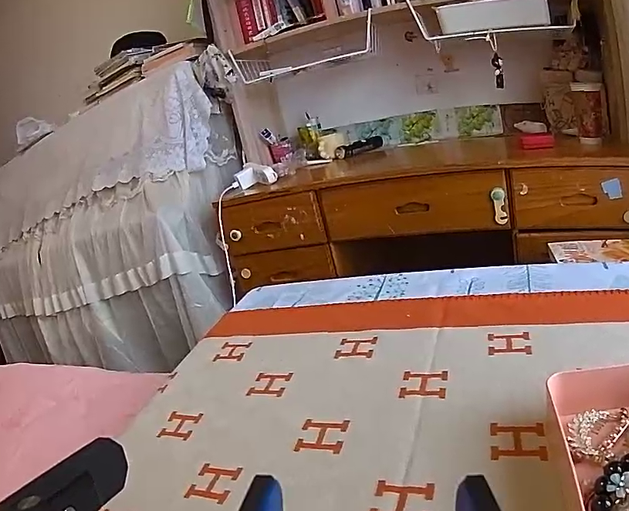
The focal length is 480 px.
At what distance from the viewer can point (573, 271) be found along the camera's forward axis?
0.583m

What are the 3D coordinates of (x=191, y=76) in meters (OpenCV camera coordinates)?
(-0.413, -0.612, 1.473)

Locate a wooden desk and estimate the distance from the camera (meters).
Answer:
[427,201], 1.165 meters

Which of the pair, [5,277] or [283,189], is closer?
[283,189]

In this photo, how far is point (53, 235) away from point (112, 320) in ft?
1.471

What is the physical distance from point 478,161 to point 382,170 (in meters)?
0.245

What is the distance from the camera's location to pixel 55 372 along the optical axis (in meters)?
1.064

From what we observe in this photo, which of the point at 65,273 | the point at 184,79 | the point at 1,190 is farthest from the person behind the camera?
the point at 1,190

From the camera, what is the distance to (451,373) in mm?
439

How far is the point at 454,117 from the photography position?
156.3 centimetres

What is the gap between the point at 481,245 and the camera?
1.163 m

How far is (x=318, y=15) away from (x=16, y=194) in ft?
5.108

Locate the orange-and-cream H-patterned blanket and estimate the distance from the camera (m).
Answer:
(366, 419), 0.408 m

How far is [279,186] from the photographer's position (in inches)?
53.58

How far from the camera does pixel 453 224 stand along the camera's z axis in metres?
1.157

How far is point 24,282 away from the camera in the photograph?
1.804m

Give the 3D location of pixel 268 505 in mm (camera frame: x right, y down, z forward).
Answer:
(-12, 59, 102)

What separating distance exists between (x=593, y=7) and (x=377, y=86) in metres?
0.794

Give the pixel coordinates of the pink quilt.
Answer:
(18, 404)

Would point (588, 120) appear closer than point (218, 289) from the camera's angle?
Yes

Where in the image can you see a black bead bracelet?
[621, 509]
